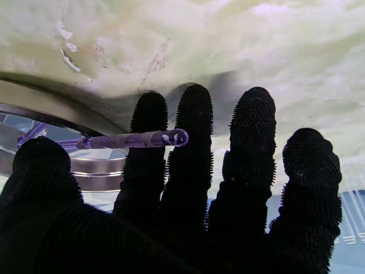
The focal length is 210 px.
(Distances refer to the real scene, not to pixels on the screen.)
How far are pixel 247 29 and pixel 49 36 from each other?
0.245ft

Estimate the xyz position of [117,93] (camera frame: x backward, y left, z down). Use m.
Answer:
(-0.110, 0.035, -0.023)

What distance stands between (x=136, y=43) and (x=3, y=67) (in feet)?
0.205

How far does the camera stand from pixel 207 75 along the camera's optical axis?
101 millimetres

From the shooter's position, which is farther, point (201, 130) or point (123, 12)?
point (201, 130)

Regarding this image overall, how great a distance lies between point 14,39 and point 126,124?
0.246ft

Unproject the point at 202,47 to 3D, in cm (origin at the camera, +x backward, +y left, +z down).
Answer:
(-8.5, -0.8, -3.6)

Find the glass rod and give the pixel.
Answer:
(128,141)

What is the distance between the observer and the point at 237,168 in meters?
0.083

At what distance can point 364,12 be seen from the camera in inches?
2.90

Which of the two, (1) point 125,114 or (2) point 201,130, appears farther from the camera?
(1) point 125,114

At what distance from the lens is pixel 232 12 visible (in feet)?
0.236

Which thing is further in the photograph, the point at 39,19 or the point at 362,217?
the point at 362,217

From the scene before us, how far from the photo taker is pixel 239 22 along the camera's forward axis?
7.5 cm

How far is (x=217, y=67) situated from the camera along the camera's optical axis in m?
0.096

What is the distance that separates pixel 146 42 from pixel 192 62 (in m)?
0.022

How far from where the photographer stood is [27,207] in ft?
0.197

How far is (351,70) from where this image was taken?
0.334ft
